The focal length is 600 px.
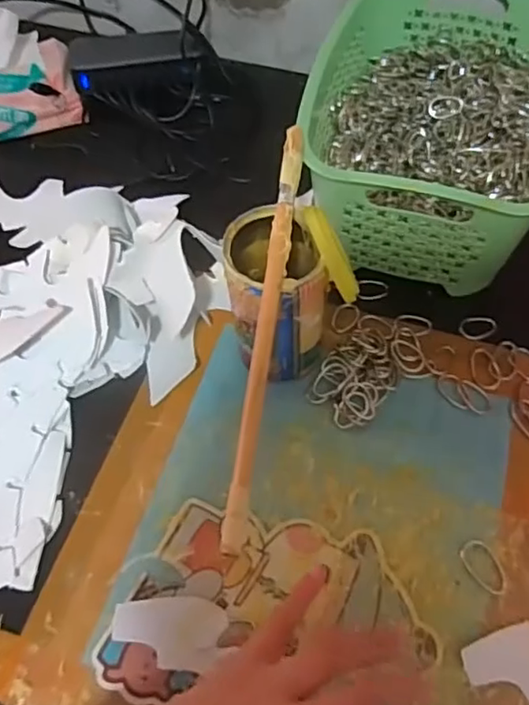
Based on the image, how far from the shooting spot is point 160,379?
0.449 m

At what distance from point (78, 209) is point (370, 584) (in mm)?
363

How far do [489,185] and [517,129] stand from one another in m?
0.055

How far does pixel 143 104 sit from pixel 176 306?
236 mm

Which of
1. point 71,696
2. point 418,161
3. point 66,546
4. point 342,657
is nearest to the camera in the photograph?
point 342,657

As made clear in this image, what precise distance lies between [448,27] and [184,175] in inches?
10.93

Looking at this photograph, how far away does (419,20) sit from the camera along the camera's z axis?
1.749ft

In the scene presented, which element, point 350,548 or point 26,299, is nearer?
point 350,548

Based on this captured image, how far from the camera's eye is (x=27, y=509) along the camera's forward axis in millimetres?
409

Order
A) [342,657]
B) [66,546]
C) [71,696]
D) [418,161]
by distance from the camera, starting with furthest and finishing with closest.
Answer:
[418,161] > [66,546] > [71,696] > [342,657]

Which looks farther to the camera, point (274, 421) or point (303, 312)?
point (274, 421)

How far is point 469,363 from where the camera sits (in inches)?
17.61

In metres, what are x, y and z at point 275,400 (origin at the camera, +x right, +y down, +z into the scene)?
(0.008, 0.034, 0.438)

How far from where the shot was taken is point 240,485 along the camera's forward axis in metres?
0.280

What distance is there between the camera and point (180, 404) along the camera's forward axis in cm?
44.3

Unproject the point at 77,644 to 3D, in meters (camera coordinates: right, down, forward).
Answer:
(-0.110, 0.172, 0.372)

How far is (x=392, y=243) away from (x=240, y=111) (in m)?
0.251

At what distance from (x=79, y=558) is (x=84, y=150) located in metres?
0.380

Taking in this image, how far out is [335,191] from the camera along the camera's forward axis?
44.7 centimetres

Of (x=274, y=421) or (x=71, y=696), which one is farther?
(x=274, y=421)

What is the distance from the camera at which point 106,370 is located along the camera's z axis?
1.485 ft

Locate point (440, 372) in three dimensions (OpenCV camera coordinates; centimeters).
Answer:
(13.0, 1.5, 44.4)

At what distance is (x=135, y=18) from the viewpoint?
0.655 metres
